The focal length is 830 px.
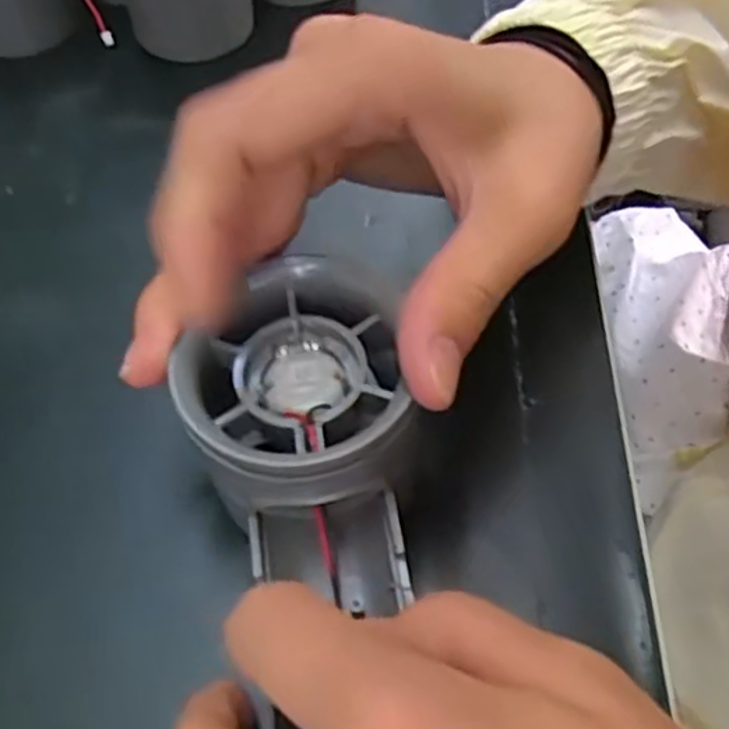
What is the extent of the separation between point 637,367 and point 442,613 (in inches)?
12.82

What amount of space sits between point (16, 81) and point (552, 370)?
0.807ft

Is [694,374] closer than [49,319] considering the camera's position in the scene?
No

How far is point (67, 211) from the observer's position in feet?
0.98

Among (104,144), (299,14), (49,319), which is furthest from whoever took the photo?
(299,14)

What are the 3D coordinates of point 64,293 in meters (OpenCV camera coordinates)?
(-0.098, -0.023, 0.275)

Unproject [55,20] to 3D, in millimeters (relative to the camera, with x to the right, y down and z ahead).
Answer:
(-125, -139, 335)

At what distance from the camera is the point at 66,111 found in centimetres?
32.4

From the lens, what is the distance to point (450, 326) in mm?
179

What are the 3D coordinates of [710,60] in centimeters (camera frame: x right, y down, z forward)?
(9.9, -8.7, 23.2)

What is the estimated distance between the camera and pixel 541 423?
243 millimetres

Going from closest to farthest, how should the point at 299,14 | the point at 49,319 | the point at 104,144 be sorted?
the point at 49,319 < the point at 104,144 < the point at 299,14

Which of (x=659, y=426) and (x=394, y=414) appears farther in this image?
(x=659, y=426)

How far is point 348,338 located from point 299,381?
1.6 centimetres

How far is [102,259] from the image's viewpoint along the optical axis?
0.28m

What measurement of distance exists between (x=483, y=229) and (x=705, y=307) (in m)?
0.32

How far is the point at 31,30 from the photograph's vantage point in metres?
0.34

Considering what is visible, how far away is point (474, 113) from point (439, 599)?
4.08 inches

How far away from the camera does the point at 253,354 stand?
0.657 feet

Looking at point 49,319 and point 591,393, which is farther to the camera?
point 49,319

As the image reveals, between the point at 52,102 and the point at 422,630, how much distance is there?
0.868 ft

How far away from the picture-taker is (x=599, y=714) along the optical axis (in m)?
0.14

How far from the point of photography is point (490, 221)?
7.27 inches
